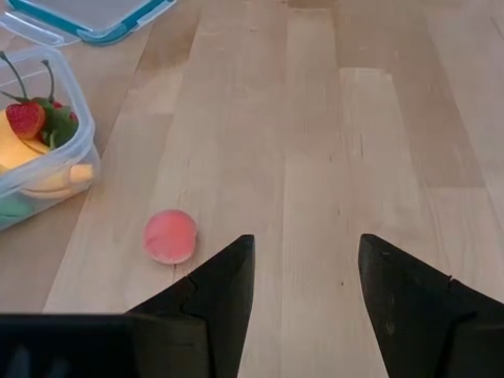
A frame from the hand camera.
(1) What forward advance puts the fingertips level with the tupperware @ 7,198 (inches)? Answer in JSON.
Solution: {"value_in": 3.7}
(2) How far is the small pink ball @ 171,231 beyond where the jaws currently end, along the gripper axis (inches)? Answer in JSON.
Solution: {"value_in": 3.3}
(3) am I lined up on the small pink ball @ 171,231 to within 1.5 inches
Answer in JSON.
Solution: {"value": false}
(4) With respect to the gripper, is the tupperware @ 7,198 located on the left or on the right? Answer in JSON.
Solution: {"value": "left"}
